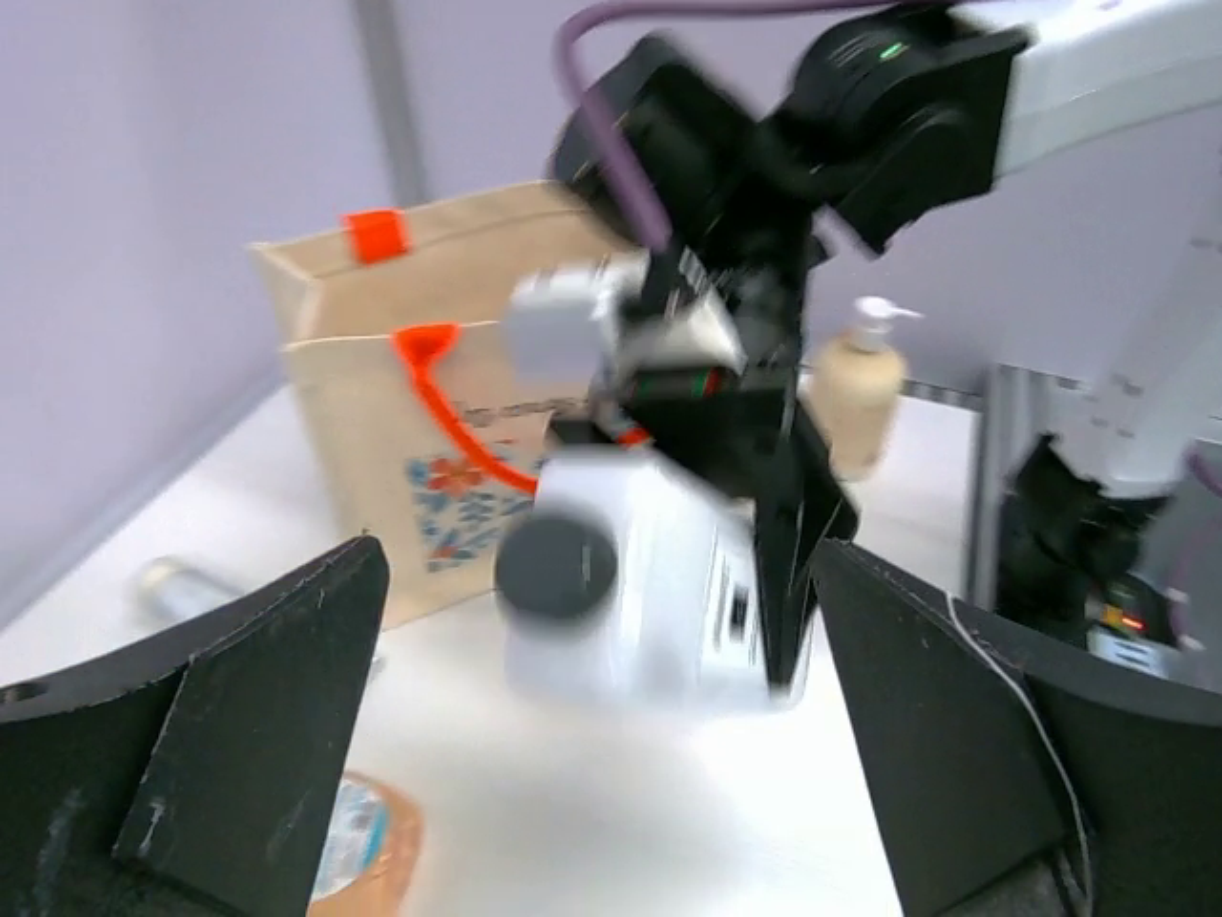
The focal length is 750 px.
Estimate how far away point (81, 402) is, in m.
0.625
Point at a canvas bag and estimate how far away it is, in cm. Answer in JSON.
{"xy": [379, 297], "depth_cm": 54.4}
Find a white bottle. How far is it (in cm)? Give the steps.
Position in the image: (860, 373)
Edge pixels: (811, 374), (897, 399)
Apparent size = √((897 − 811)² + (399 − 374)²) = 90 px
True size ≈ 7.5 cm
Distance from the camera = focal length × true size ÷ apparent size = 750 × 7.5 ÷ 90 = 62.5 cm
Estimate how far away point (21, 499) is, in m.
0.598
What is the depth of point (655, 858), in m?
0.462
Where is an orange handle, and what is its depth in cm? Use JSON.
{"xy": [422, 344], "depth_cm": 43.2}
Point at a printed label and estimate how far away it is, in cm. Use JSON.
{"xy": [363, 816], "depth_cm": 43.3}
